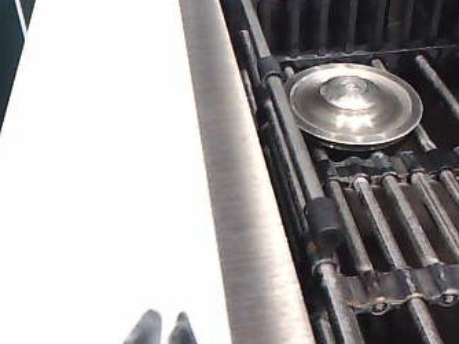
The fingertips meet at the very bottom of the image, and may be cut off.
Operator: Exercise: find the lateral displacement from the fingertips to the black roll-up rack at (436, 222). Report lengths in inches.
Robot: right by 4.4 in
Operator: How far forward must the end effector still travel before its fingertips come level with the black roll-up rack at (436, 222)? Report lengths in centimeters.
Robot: 17.8 cm
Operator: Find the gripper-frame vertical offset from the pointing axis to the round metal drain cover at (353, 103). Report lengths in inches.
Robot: down by 4.4 in
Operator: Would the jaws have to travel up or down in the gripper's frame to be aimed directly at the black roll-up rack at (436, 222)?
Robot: down
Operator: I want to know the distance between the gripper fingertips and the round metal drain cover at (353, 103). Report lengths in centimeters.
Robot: 29.0 cm
